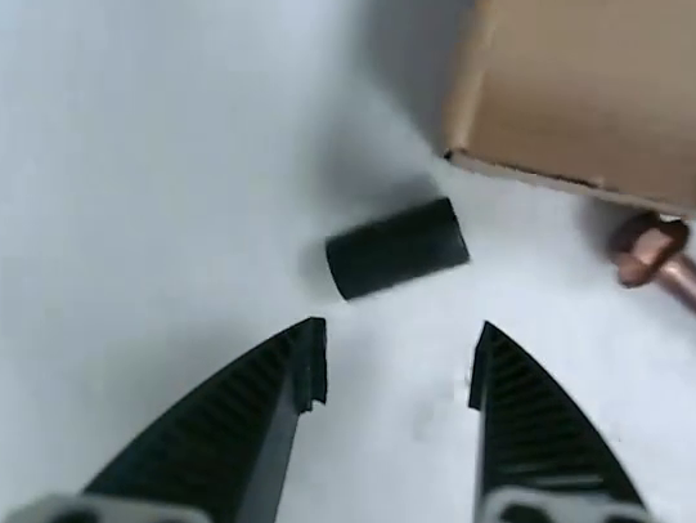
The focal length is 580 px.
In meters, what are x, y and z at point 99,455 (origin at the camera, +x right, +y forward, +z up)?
(-0.076, 0.181, -0.059)

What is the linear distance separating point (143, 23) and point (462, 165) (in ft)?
0.31

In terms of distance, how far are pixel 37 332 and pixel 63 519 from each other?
4.64 inches

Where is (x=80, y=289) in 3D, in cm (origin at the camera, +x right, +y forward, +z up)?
(-7.9, 17.4, -0.8)

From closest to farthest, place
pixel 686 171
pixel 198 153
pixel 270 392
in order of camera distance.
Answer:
pixel 270 392 < pixel 686 171 < pixel 198 153

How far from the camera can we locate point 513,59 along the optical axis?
14.4cm

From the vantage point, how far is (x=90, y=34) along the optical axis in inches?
6.38

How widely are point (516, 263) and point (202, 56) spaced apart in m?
0.10

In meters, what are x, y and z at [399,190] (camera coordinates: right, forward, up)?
(0.014, 0.155, 0.019)

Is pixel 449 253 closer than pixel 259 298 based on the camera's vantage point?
Yes

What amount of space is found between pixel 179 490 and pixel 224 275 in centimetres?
8.7

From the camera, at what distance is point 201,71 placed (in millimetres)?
159

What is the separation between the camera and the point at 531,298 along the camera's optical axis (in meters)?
0.15

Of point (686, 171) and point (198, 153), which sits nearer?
point (686, 171)

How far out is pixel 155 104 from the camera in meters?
0.16

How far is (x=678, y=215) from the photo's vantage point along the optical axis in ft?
0.45

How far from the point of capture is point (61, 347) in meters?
0.18

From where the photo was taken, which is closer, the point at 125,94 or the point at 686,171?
the point at 686,171

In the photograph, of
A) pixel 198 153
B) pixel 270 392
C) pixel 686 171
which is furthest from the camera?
pixel 198 153

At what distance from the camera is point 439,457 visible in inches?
6.41

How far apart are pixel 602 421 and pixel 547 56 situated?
0.316 ft

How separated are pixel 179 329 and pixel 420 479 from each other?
0.08 meters

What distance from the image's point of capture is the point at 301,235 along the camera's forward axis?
16.1 centimetres
